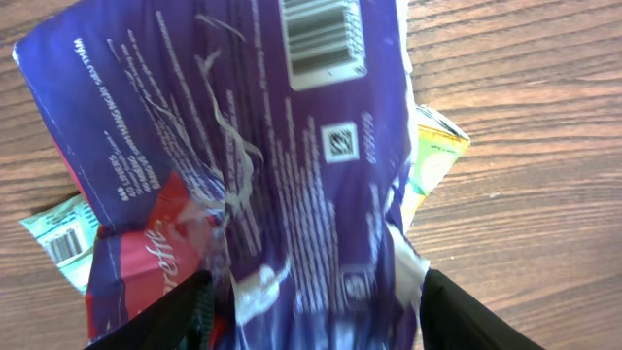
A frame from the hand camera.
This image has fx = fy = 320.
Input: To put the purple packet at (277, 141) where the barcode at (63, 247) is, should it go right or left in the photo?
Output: left
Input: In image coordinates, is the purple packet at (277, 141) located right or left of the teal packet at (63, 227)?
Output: right
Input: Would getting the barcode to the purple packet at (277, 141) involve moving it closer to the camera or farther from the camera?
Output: closer
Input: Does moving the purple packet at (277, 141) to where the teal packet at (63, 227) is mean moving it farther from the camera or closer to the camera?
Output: farther
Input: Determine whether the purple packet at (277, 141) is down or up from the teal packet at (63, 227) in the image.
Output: up
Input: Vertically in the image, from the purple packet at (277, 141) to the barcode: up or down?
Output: down
